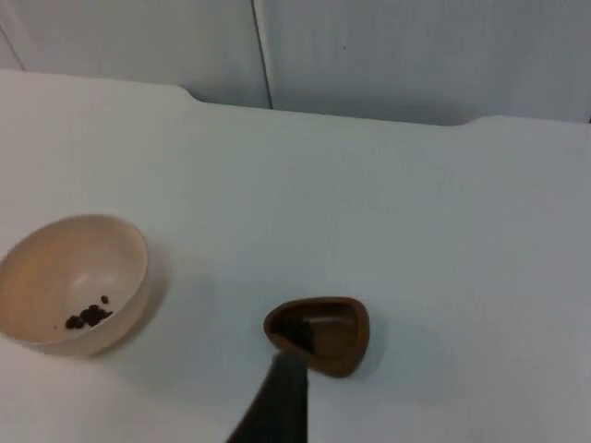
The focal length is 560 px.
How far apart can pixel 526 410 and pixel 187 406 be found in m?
0.28

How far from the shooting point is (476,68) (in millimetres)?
654

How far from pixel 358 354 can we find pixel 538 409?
0.480ft

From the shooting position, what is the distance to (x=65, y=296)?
564 mm

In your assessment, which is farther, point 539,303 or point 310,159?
point 310,159

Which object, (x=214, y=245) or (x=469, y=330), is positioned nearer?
(x=469, y=330)

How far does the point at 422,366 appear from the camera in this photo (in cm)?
48.6

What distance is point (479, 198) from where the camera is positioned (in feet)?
1.98

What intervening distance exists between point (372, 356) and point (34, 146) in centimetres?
54.2

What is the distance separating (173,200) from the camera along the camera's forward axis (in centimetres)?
65.9

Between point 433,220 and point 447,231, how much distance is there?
0.02 metres

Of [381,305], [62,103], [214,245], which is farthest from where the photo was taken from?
[62,103]

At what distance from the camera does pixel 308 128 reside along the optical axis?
71.5cm

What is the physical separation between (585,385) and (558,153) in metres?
0.28

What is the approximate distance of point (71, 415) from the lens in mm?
499

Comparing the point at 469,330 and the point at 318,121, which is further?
the point at 318,121

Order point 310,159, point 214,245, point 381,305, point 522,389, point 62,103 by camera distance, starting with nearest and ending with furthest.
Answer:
1. point 522,389
2. point 381,305
3. point 214,245
4. point 310,159
5. point 62,103

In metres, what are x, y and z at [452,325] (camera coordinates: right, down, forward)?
(0.142, 0.079, 0.509)

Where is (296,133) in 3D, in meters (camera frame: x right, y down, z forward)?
(0.003, -0.132, 0.711)

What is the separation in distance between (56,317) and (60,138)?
1.029 ft

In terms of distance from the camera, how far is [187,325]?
21.40 inches

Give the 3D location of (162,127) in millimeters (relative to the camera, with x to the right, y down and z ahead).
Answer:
(-175, -146, 752)

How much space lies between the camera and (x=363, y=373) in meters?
0.49
